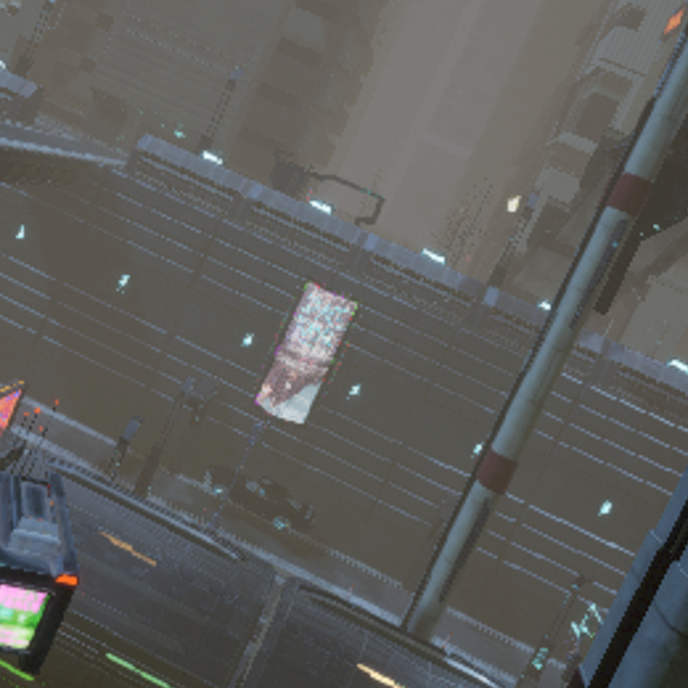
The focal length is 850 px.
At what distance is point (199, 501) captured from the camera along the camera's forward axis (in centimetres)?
3904

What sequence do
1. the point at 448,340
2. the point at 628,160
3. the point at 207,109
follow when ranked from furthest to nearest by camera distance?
the point at 207,109 > the point at 448,340 > the point at 628,160

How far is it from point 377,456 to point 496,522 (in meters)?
6.04

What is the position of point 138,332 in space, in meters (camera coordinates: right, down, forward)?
(-9.93, -0.70, 39.95)

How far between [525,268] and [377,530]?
52.8 ft

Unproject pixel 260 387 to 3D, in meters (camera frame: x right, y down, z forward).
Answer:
(-4.02, 1.85, 39.52)

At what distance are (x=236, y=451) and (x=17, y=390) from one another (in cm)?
1414

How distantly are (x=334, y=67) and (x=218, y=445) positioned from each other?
91.5 feet

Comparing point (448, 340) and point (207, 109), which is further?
point (207, 109)

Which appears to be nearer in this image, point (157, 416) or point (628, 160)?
point (628, 160)

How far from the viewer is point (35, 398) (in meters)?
41.2

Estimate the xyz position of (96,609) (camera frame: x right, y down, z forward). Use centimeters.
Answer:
(-683, 710, 2350)

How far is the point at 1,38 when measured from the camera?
5058cm

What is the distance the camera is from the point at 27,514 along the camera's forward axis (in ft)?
39.1

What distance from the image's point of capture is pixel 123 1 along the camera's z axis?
1896 inches

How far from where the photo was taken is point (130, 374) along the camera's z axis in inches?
1587

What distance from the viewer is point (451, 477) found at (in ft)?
131

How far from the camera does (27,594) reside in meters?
11.4

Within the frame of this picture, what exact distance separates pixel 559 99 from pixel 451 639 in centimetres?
4507

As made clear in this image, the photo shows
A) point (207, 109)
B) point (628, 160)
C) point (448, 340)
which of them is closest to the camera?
point (628, 160)

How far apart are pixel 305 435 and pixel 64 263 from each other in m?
14.2

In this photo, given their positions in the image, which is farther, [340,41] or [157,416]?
[340,41]

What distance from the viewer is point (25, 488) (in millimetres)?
12561
